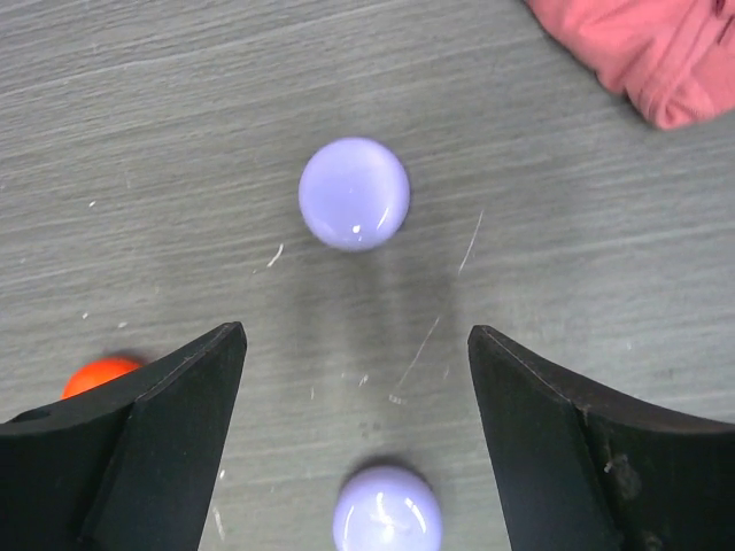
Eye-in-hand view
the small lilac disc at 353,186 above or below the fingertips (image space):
above
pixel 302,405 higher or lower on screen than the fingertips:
lower
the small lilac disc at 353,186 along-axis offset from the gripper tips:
7 cm
